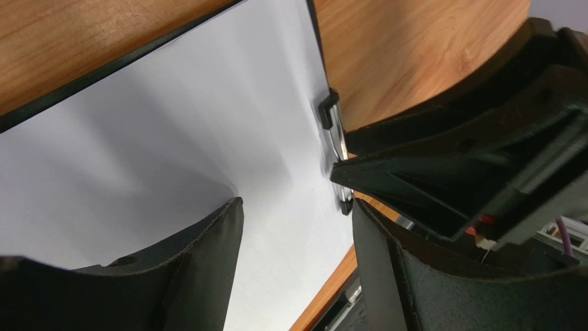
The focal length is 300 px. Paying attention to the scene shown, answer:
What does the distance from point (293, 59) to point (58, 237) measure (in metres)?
0.129

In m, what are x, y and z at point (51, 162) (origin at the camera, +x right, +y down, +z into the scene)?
(-0.086, -0.002, 0.103)

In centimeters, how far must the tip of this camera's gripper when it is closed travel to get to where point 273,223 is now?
4.9

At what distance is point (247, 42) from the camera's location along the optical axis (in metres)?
0.134

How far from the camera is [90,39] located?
0.323 ft

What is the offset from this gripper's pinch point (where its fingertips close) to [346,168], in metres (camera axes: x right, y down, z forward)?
(0.029, -0.019, 0.027)

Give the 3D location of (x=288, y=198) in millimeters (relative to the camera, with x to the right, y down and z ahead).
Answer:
(-6, 19, 193)

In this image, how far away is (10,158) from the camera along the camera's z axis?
0.095 metres

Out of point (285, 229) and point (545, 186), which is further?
point (285, 229)

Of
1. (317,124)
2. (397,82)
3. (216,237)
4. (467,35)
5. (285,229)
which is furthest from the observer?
(467,35)

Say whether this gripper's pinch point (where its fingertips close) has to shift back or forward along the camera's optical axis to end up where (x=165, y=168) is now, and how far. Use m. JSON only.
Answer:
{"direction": "back", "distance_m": 0.018}

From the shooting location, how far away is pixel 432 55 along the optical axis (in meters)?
0.254

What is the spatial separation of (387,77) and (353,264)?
188 mm

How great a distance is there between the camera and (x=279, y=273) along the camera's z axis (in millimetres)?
220

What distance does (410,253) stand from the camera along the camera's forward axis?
0.081m

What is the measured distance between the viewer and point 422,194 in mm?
169

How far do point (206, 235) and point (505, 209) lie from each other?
146 millimetres

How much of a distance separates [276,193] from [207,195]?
0.047 metres

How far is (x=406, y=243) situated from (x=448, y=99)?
107 millimetres

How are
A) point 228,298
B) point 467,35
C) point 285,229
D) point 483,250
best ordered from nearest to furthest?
point 228,298 → point 285,229 → point 467,35 → point 483,250

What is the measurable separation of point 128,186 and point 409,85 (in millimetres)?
217

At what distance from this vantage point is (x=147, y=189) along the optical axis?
0.424ft

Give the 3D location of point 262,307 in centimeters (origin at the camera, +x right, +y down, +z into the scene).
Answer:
(-2.7, 10.4, 22.2)

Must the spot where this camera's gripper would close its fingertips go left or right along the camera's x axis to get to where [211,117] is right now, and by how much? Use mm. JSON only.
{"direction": "left", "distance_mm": 39}

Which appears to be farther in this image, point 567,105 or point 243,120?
point 243,120

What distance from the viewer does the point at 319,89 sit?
173mm
